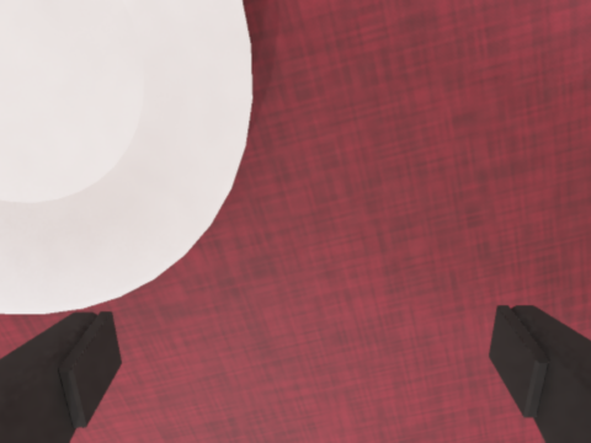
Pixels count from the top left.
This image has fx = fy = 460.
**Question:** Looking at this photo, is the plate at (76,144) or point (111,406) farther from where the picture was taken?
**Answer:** point (111,406)

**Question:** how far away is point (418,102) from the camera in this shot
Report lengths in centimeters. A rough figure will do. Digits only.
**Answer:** 17

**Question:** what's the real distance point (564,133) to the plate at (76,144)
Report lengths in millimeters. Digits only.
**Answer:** 181

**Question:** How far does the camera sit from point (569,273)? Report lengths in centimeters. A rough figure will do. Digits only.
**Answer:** 19

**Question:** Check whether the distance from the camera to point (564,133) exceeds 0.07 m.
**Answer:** yes

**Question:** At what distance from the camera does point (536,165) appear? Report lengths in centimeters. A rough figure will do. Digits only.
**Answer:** 17

